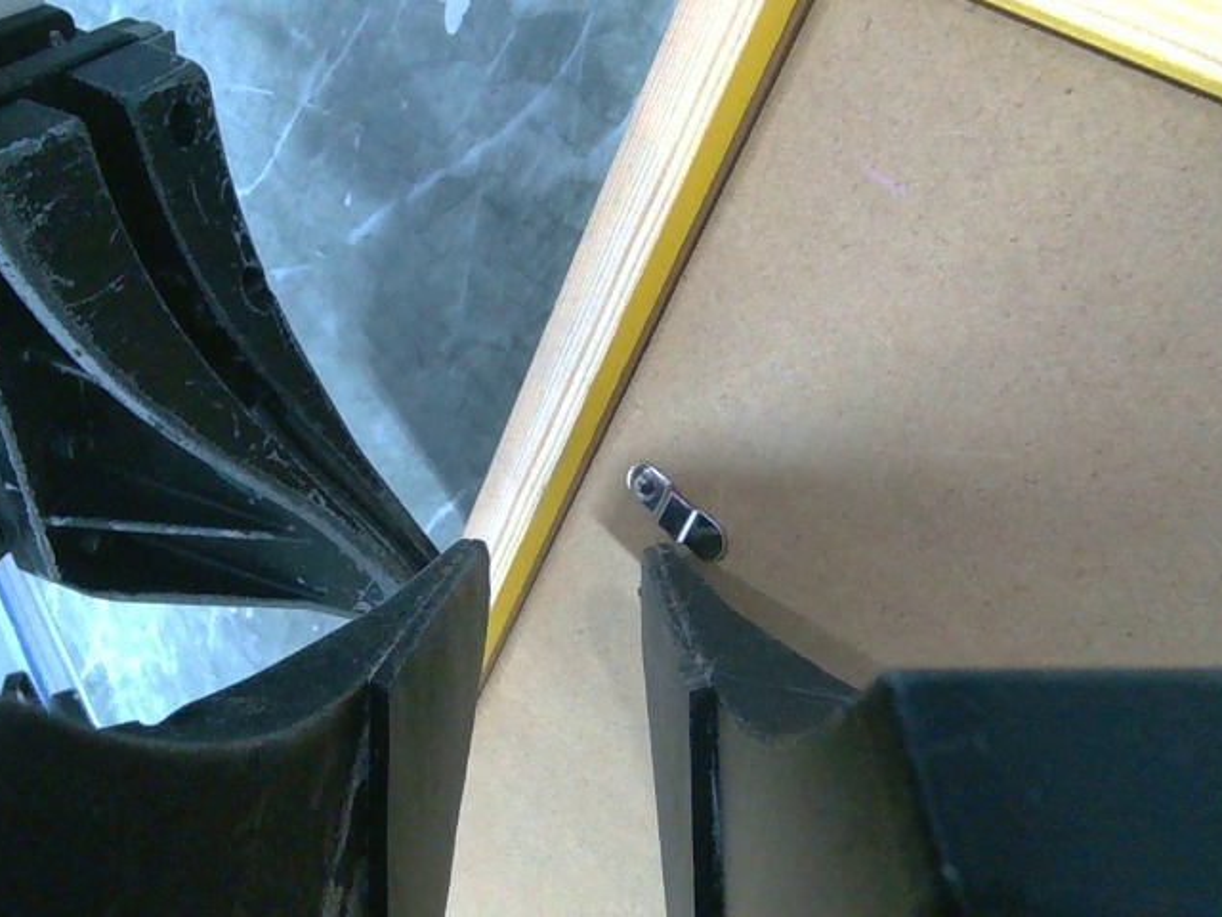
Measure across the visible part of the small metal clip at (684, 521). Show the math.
Physical size ~ 2.5 cm
Endpoints: (629, 470), (723, 557)
Size in pixels = sqrt((723 - 629)**2 + (557 - 470)**2) = 128 px
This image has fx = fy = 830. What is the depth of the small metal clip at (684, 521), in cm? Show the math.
Distance = focal length * physical size / size in pixels = 830 * 2.5 / 128 = 16.2 cm
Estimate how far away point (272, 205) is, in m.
0.252
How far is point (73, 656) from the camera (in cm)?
47.8
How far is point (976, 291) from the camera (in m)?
0.116
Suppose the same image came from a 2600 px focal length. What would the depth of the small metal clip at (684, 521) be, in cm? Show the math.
Distance = focal length * physical size / size in pixels = 2600 * 2.5 / 128 = 50.8 cm
